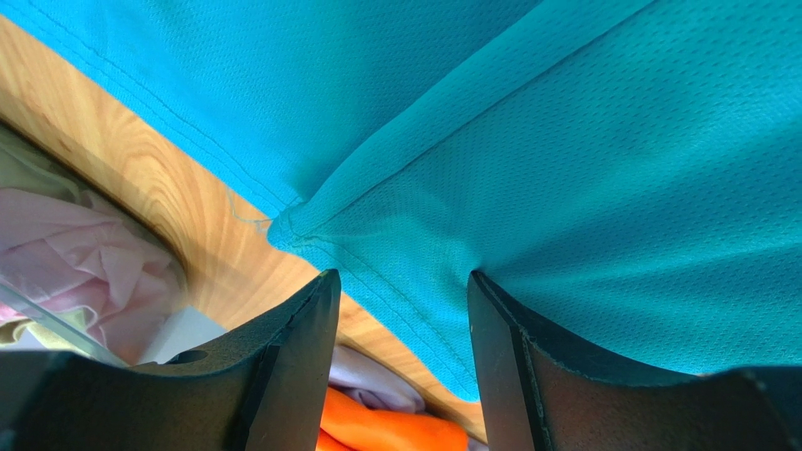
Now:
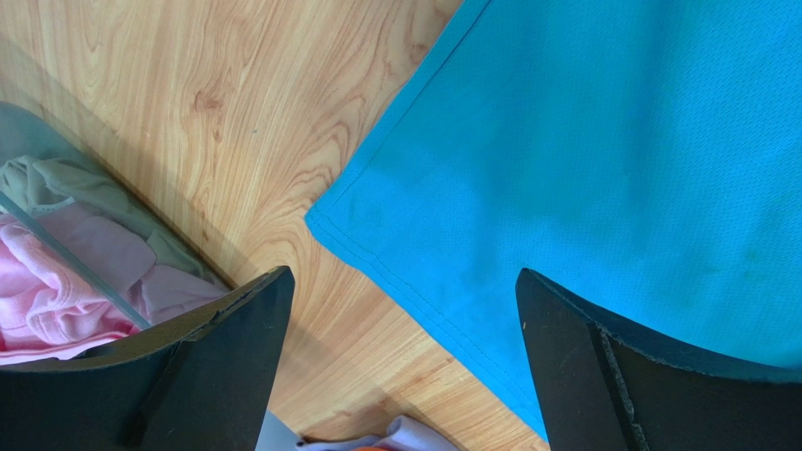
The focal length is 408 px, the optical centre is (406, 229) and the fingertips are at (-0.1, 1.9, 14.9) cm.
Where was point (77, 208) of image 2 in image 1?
out of view
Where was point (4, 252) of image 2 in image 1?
out of view
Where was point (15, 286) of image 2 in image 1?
out of view
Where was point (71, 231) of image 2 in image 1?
out of view
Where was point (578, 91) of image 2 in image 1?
out of view
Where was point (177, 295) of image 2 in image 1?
[45, 227]
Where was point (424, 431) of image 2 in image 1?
[363, 363]
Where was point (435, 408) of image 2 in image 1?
[371, 343]
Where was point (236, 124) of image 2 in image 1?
out of view
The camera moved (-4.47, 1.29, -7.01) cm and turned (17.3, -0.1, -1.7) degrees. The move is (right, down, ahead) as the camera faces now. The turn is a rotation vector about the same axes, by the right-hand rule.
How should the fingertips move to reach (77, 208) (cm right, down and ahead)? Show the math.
In image 1: out of view, so can't triangulate
Depth ≈ 28.3 cm
Right of the camera ≈ -23.2 cm
Down from the camera ≈ -1.5 cm
Offset = (right, down, depth) − fingertips = (-23.2, -1.5, 28.3) − (-0.1, 1.9, 14.9) = (-23.1, -3.4, 13.4) cm
Between the fingers? no
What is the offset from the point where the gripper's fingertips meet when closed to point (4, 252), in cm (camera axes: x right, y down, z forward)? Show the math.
In image 1: out of view, so can't triangulate
Depth ≈ 23.9 cm
Right of the camera ≈ -23.9 cm
Down from the camera ≈ 1.4 cm
Offset = (right, down, depth) − fingertips = (-23.9, 1.4, 23.9) − (-0.1, 1.9, 14.9) = (-23.8, -0.5, 9.0) cm
Between the fingers? no
